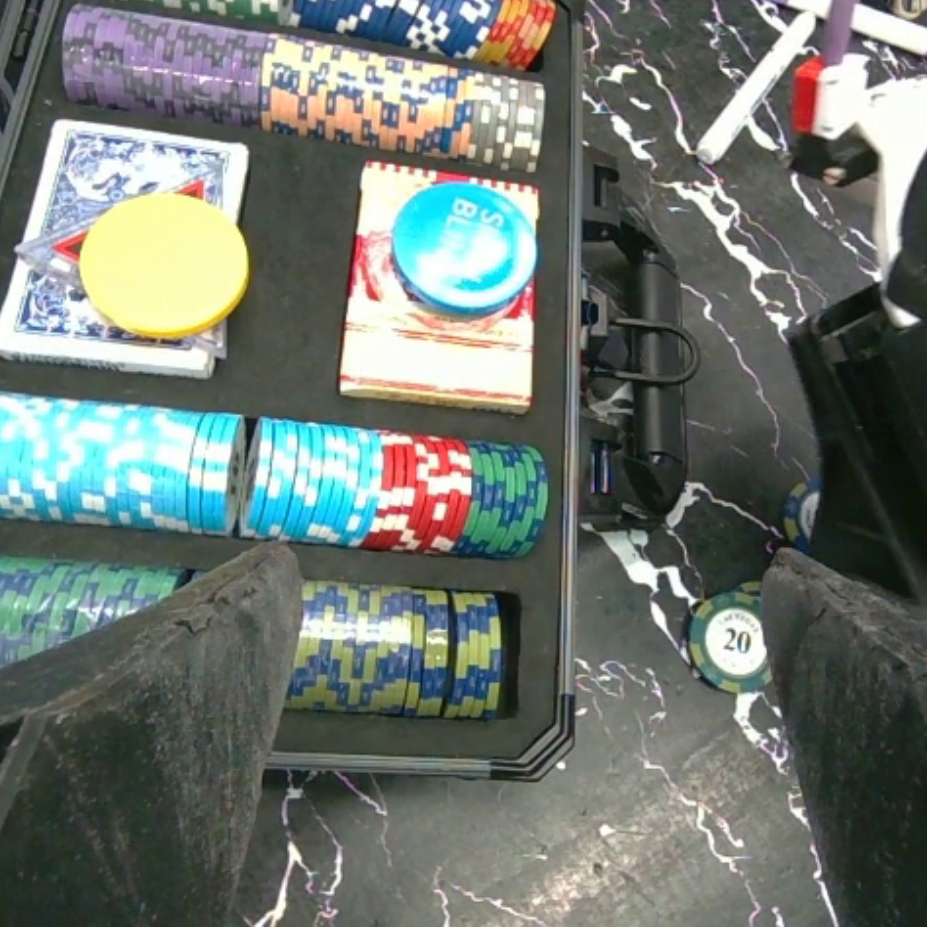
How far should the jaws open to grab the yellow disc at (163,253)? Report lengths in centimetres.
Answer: Approximately 4.9 centimetres.
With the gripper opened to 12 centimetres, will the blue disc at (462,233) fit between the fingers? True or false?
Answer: true
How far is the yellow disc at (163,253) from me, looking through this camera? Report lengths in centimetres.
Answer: The depth is 26.6 centimetres.
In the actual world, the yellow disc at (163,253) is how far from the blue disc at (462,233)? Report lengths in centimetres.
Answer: Around 9.6 centimetres.
